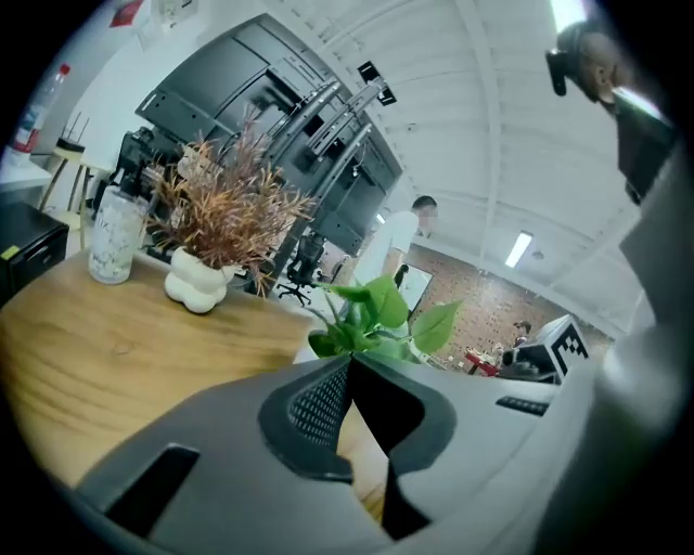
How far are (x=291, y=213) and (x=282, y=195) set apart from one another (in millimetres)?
30

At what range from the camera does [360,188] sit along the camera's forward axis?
2.565 feet

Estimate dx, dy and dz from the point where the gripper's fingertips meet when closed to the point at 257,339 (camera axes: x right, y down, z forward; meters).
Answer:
(-0.160, 0.054, 0.136)

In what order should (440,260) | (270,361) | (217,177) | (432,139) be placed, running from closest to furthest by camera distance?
(217,177) → (270,361) → (432,139) → (440,260)

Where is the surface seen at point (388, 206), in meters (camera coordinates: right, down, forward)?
(0.985, -1.689, 3.746)

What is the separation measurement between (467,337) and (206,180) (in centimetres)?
397.7

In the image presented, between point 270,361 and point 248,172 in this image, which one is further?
point 270,361

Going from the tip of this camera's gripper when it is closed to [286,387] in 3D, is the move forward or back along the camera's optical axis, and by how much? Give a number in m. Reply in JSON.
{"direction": "back", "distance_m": 0.048}

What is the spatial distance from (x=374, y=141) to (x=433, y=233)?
364.5 cm

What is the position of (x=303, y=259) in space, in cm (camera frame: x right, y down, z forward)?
(-67.0, -24.4, 238.9)

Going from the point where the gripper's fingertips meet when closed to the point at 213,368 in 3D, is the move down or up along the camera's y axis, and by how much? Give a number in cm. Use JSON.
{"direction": "down", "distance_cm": 5.6}

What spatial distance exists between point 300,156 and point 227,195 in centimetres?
52.0

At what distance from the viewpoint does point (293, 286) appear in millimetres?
2629

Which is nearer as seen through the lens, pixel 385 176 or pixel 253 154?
pixel 253 154

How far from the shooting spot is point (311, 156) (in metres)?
0.553

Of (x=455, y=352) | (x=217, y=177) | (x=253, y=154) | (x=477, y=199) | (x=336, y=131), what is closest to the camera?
(x=217, y=177)

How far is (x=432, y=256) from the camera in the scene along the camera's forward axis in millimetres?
3761

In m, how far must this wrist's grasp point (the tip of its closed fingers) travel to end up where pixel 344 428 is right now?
0.156

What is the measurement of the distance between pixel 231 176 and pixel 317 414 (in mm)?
250

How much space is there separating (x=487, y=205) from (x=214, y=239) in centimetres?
295.0

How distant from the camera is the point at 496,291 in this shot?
271.8 cm

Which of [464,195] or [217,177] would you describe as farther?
[464,195]

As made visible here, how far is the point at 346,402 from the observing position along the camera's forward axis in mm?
91

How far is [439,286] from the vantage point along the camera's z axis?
11.358 feet

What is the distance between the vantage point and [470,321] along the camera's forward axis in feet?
9.445

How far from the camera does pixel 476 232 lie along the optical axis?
2667mm

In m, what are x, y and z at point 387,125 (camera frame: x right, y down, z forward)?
(0.554, -2.117, 1.787)
